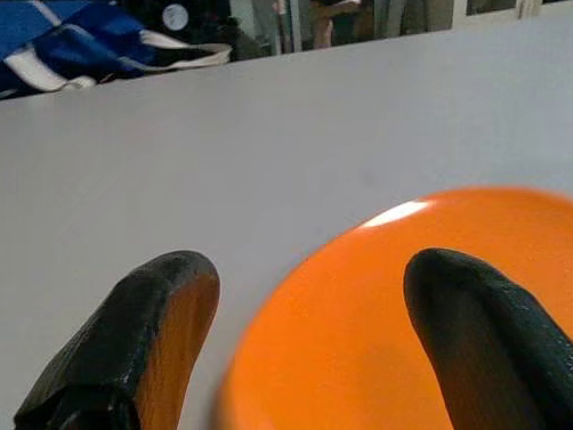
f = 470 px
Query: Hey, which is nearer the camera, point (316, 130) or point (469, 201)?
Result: point (469, 201)
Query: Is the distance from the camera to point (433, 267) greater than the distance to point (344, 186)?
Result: no
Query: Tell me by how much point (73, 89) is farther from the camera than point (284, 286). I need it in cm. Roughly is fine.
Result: 47
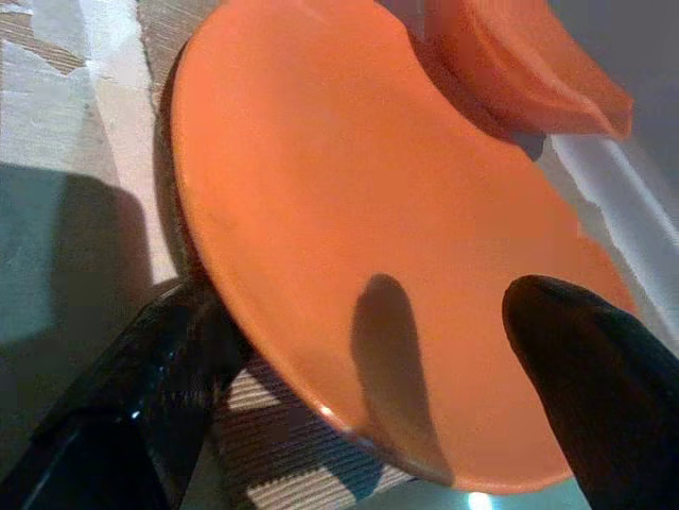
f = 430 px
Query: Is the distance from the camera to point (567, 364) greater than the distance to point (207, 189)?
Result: no
